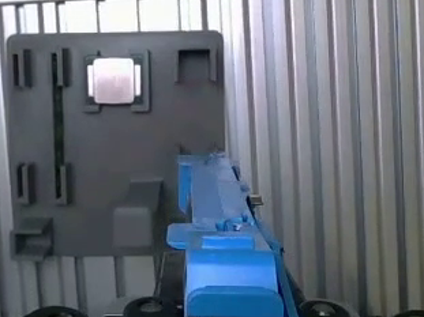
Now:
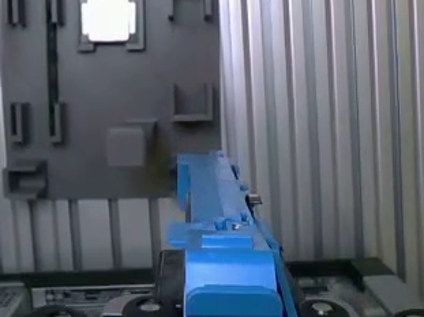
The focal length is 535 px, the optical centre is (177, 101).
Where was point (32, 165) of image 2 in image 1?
[38, 227]
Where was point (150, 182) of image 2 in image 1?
[156, 242]
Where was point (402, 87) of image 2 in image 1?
[406, 146]
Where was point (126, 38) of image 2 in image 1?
[131, 100]
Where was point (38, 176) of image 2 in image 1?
[44, 236]
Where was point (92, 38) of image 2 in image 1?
[97, 100]
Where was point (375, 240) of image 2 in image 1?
[379, 297]
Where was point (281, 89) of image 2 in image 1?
[286, 148]
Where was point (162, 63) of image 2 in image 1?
[168, 123]
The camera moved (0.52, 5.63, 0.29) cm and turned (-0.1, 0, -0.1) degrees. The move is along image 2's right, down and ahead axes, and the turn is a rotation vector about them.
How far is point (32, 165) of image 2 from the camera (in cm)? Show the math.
In image 1: (38, 227)
Lens distortion: small
Corrected for the turn = (38, 227) rotated by (0.1, 0, 0.1) degrees = (38, 226)
Parallax in y = 226 - 165 = 61 px
Pixels from centre = 226 - 101 = 125 px
Depth = (focal length · move down - pixels from centre · move ahead) / parallax = (535 · 5.63 - 125 · 0.29) / 61 = (3012.05 - 36.25) / 61 = 2975.8 / 61 = 48.8 cm
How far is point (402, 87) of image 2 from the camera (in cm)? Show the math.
In image 1: (406, 146)
Lens distortion: small
Corrected for the turn = (406, 146) rotated by (0.1, 0, 0.1) degrees = (406, 145)
Parallax in y = 145 - 87 = 58 px
Pixels from centre = 145 - 101 = 44 px
Depth = (focal length · move down - pixels from centre · move ahead) / parallax = (535 · 5.63 - 44 · 0.29) / 58 = (3012.05 - 12.76) / 58 = 2999.29 / 58 = 51.7 cm
